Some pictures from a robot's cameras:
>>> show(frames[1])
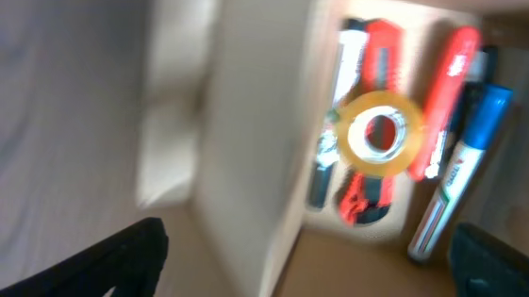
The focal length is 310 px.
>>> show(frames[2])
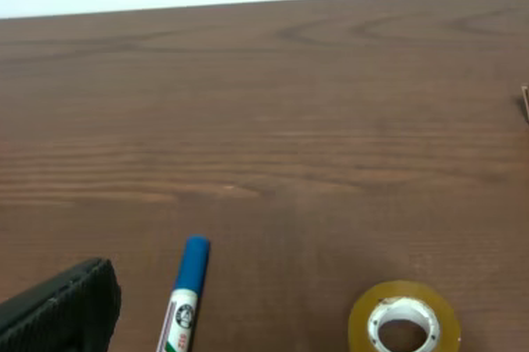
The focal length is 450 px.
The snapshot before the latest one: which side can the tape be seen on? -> Right.
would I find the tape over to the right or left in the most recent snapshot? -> Right.
